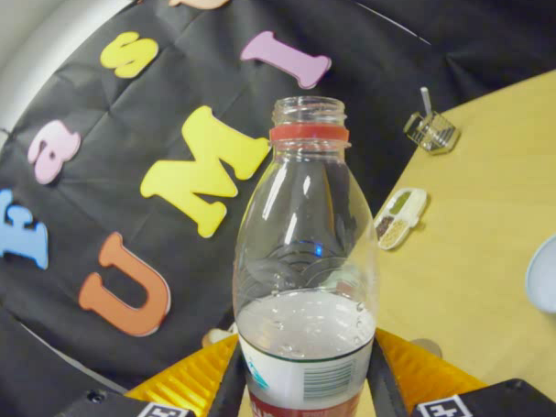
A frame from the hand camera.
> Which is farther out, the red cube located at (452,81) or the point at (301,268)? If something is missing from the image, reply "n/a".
n/a
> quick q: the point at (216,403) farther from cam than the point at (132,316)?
no
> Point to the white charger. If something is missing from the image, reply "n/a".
n/a
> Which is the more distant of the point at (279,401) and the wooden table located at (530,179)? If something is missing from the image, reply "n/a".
the wooden table located at (530,179)
